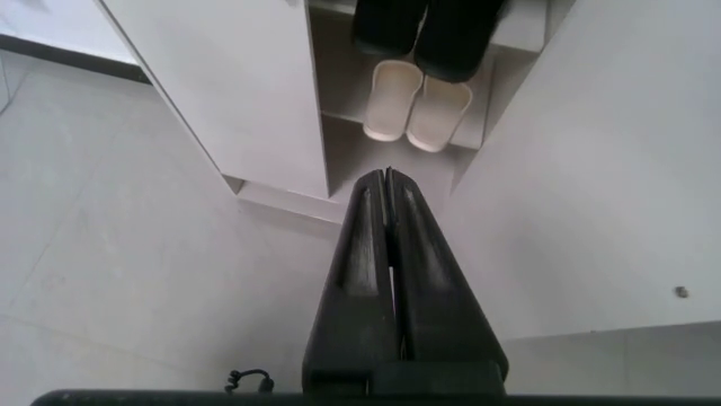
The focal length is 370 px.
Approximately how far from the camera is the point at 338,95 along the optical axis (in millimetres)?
609

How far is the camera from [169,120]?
1055 millimetres

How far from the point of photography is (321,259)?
0.949 metres

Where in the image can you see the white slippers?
(420,108)

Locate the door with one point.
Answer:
(597, 170)
